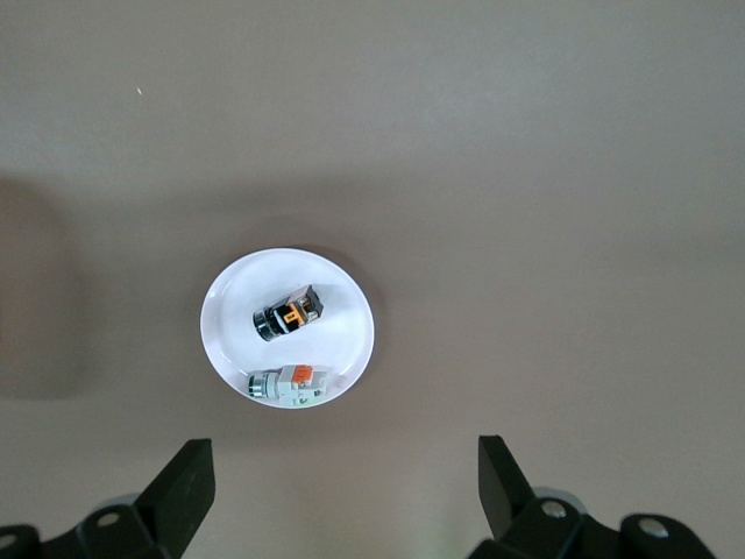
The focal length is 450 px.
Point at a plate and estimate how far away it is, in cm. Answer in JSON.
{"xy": [334, 344], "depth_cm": 49.8}
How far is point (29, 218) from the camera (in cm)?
46.3
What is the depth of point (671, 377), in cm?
51.0
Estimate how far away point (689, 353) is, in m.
0.500
